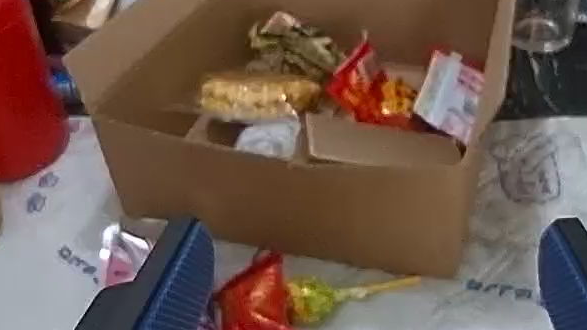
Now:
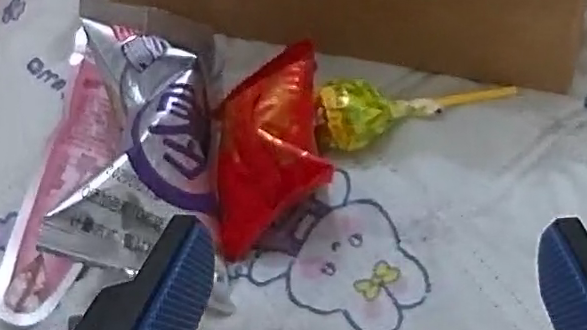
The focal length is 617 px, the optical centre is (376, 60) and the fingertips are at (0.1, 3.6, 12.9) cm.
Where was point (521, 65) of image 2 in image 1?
[422, 261]
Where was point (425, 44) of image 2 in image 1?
[357, 249]
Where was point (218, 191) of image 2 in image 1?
out of view
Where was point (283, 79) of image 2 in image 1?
[263, 278]
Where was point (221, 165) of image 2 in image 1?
out of view
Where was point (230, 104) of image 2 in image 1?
[228, 293]
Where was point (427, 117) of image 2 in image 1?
[359, 300]
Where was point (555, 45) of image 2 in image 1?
[445, 247]
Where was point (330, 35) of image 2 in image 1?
[292, 244]
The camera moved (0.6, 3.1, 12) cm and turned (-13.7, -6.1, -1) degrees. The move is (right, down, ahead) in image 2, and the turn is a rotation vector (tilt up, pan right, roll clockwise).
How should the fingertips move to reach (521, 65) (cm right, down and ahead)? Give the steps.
Match in image 1: (422, 261)
Lens distortion: too large to triangulate
Estimated depth: about 23.1 cm
Right of the camera = (x - centre x) * depth / focal length = (521 - 376) * 23.1 / 617 = 5.4 cm
Down from the camera = (y - centre y) * depth / focal length = (65 - 60) * 23.1 / 617 = 0.2 cm
From the fingertips = (right, down, depth) - fingertips = (5.4, 0.2, 23.1) - (0.1, 3.6, 12.9) = (5.3, -3.4, 10.2) cm
Would the fingertips close on that exact spot? no
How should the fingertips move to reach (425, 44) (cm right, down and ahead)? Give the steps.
Match in image 1: (357, 249)
Lens distortion: too large to triangulate
Estimated depth: about 23.9 cm
Right of the camera = (x - centre x) * depth / focal length = (425 - 376) * 23.9 / 617 = 1.9 cm
Down from the camera = (y - centre y) * depth / focal length = (44 - 60) * 23.9 / 617 = -0.6 cm
From the fingertips = (right, down, depth) - fingertips = (1.9, -0.6, 23.9) - (0.1, 3.6, 12.9) = (1.8, -4.2, 11.0) cm
Would the fingertips close on that exact spot? no
